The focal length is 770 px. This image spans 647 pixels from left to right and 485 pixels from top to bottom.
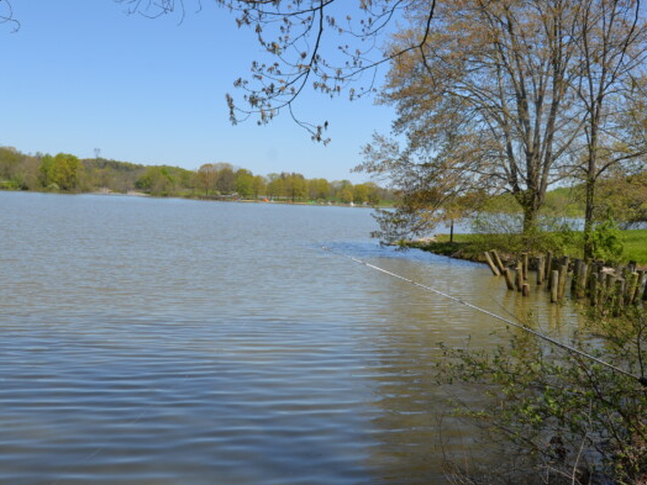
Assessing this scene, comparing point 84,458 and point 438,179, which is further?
point 438,179

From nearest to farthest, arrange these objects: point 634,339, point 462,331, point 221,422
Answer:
point 634,339
point 221,422
point 462,331

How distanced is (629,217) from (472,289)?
832 cm

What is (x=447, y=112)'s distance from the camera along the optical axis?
2822 cm

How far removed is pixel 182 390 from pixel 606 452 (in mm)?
5271

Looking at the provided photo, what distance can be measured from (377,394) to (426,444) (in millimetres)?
1970

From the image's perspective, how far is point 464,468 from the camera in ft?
20.7

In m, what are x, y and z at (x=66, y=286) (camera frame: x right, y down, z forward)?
(-6.30, 1.08, 18.98)

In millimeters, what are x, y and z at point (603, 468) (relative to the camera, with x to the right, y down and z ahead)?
(2169, 1749, 5991)

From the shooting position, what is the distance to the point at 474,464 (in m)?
6.81

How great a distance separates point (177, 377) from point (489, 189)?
66.3 ft

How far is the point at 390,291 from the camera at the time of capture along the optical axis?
21.2m

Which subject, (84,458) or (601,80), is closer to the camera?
(84,458)

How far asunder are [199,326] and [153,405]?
5409mm

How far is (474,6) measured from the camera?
2559cm

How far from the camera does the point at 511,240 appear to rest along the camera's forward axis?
91.4ft

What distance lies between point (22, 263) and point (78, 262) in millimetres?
1909

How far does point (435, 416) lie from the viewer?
8714mm

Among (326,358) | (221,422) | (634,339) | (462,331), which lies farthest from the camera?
(462,331)

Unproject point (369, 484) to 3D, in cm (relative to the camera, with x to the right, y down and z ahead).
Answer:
(40, 209, 671)

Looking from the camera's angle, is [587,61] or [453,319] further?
[587,61]

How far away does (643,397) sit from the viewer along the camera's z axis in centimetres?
588

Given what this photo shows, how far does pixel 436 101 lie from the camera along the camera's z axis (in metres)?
28.2
